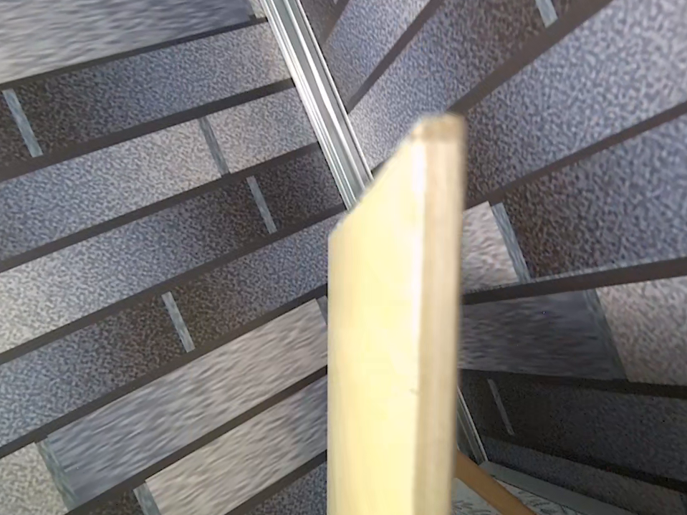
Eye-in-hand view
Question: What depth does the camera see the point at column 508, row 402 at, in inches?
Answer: Looks like 21.9 inches.

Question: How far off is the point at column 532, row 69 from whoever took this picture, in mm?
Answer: I'd estimate 395 millimetres.

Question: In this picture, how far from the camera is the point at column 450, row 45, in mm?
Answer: Estimated at 457 millimetres.

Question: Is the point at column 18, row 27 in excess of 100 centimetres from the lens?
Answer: No

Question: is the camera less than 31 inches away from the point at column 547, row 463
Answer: Yes

